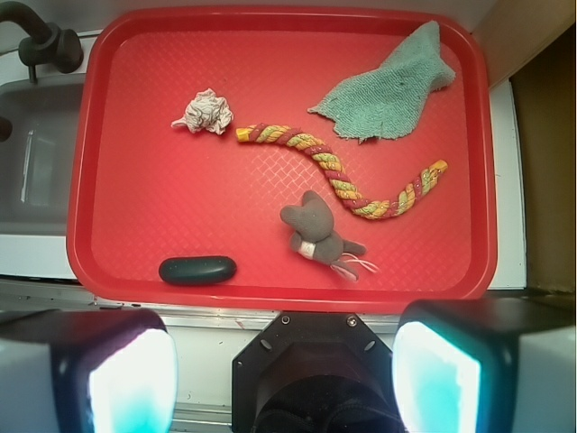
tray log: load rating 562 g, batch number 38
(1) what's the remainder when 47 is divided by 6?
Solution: The remainder is 5.
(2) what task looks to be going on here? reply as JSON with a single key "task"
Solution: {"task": "picking up or sorting small items on a tray"}
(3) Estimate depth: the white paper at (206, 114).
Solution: The camera is 262 mm from the white paper at (206, 114).
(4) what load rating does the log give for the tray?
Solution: The tray's load rating is 562 g.
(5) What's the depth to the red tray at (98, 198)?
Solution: The depth is 280 mm.
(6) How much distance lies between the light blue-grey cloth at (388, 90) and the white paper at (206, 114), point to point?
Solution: They're about 167 mm apart.
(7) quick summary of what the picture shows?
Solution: A gripper camera looks down at a red tray holding a crumpled paper-like wad, a twisted rope, a green cloth, a grey plush mouse and a dark oblong object, with a sink at the left.
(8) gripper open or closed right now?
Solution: The gripper is open.
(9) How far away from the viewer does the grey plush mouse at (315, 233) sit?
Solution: Somewhere near 235 mm.
